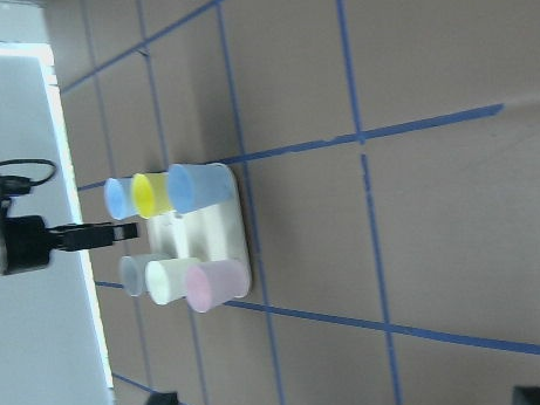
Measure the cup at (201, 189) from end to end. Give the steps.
Actual size ≈ 9.9 cm
Endpoints: (168, 189), (232, 189)
Apparent size = 232 - 168 = 64 px
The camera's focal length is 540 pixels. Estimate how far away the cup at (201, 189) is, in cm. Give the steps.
Depth = focal length × actual size / apparent size = 540 × 9.9 / 64 = 83.5 cm
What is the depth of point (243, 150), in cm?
84.0
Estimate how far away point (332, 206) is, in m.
0.72
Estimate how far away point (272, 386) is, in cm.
88.7
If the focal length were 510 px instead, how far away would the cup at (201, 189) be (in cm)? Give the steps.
Depth = focal length × actual size / apparent size = 510 × 9.9 / 64 = 78.9 cm
